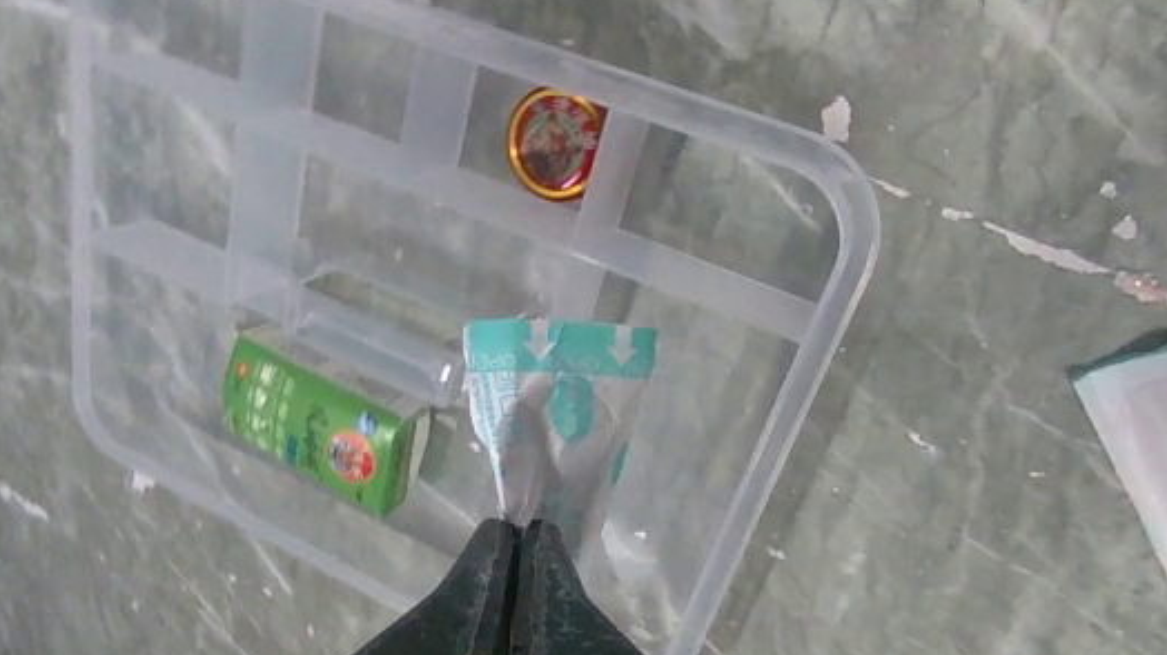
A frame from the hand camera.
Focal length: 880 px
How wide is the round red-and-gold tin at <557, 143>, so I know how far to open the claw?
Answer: 2.1 cm, roughly.
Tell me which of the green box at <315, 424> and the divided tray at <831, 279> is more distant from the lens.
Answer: the green box
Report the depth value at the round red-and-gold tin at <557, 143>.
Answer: Maybe 20.1 cm.
